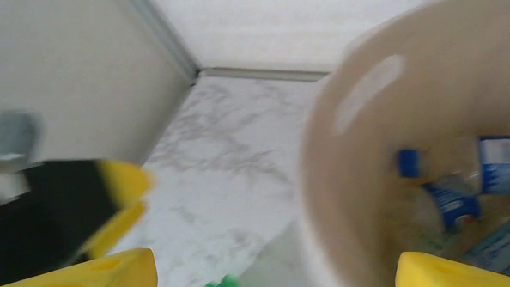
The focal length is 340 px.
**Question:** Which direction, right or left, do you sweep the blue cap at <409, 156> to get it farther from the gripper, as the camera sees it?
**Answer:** right

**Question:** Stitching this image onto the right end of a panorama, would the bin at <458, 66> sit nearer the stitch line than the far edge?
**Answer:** no

